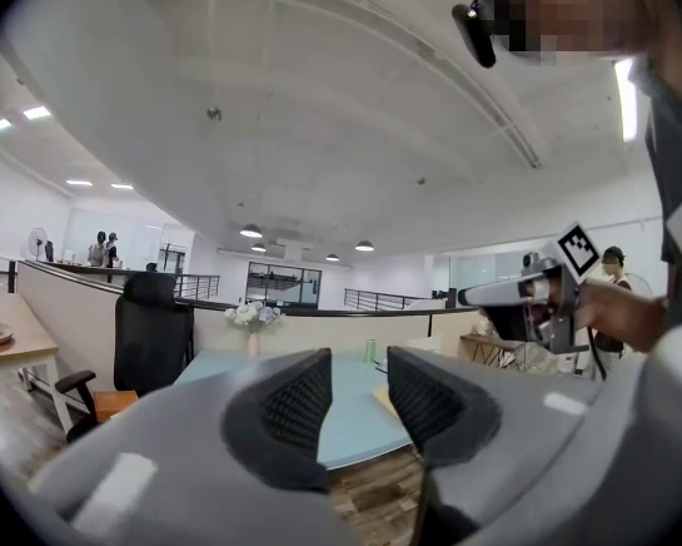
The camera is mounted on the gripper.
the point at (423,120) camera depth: 2.03 meters
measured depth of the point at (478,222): 3.06 meters
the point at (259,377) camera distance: 0.07 meters
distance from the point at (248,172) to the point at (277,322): 3.75 meters
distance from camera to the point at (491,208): 2.81 meters
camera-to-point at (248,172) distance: 3.47 meters
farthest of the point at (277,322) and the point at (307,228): the point at (307,228)
